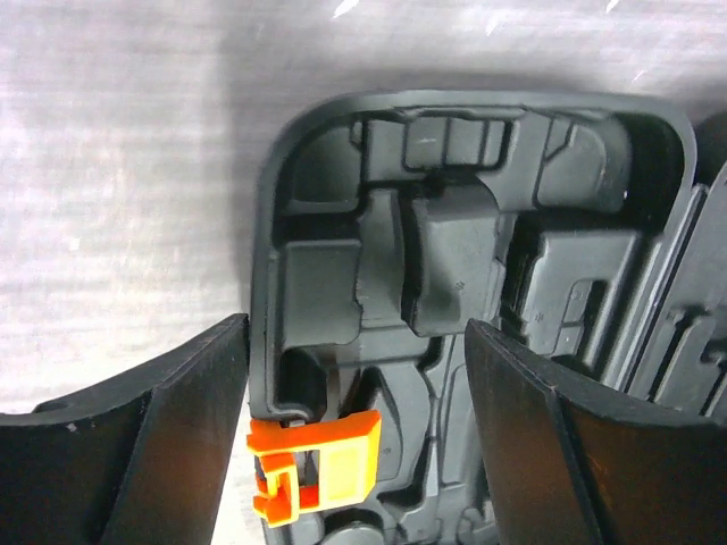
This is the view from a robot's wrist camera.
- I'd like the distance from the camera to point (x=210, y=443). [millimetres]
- about 109 mm
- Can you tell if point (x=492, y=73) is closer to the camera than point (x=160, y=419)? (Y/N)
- N
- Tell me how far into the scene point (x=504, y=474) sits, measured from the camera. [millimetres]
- about 108 mm
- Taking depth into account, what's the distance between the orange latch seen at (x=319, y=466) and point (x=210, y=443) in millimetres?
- about 54 mm
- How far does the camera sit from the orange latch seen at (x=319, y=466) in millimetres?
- about 151 mm
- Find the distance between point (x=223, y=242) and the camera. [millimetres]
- about 161 mm
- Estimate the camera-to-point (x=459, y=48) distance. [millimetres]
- about 146 mm
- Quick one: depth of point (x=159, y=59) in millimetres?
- about 131 mm
